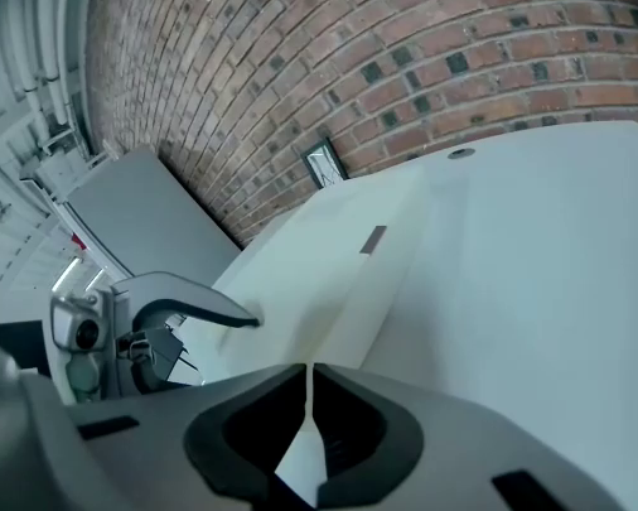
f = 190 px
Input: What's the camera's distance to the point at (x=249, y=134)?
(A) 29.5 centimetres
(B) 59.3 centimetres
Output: (B) 59.3 centimetres
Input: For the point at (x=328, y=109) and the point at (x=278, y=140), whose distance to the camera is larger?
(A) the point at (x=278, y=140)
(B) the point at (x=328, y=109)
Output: (A) the point at (x=278, y=140)
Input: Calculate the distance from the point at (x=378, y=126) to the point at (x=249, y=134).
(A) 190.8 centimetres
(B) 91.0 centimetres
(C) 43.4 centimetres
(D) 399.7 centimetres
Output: (C) 43.4 centimetres
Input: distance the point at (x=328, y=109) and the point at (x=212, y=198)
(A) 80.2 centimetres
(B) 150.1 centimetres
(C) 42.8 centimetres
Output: (A) 80.2 centimetres
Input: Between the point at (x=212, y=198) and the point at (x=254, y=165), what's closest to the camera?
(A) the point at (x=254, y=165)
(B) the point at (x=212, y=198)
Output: (A) the point at (x=254, y=165)
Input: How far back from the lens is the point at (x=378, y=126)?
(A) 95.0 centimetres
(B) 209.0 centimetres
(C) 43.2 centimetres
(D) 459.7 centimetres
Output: (C) 43.2 centimetres
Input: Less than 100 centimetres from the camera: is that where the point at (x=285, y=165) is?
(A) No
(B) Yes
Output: (B) Yes
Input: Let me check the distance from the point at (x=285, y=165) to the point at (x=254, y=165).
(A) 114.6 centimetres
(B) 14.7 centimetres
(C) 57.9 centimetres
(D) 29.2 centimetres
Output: (B) 14.7 centimetres
